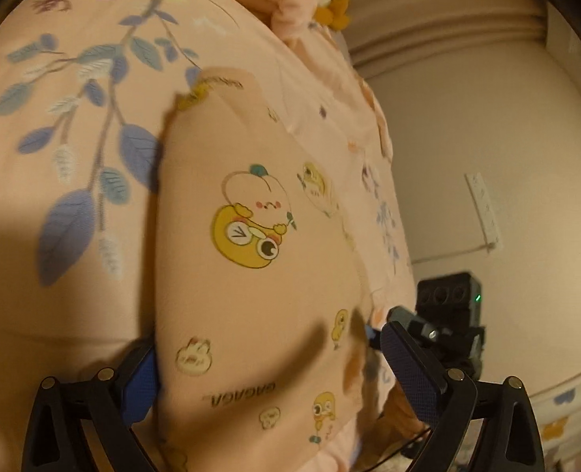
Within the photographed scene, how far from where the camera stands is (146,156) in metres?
0.107

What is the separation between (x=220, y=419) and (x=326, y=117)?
45.5 cm

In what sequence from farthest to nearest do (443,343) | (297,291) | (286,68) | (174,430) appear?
(286,68) > (443,343) > (297,291) > (174,430)

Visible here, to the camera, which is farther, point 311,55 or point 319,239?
point 311,55

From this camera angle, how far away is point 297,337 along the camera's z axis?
11.6 cm

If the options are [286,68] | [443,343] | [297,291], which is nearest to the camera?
[297,291]

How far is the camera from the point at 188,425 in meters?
0.070

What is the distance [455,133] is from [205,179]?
1421 mm

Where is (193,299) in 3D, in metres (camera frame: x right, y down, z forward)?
(-0.036, 0.024, 0.084)

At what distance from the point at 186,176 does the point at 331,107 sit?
0.475m

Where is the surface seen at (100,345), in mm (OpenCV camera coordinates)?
(-73, 41, 65)

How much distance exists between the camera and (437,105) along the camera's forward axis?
3.548ft

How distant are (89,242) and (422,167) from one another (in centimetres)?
134.9

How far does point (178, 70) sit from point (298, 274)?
0.175m

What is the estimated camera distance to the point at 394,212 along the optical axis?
2.334ft

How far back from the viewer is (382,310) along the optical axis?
0.360 m

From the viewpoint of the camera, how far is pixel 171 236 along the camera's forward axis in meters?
0.087

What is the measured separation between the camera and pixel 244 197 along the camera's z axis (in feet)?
0.357

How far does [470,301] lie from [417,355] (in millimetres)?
169

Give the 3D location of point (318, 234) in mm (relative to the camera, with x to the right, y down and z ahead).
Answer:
(18, -1, 151)

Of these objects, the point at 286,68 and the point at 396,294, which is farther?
the point at 396,294

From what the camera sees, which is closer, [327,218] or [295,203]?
[295,203]

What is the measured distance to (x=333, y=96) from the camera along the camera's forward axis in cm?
52.0
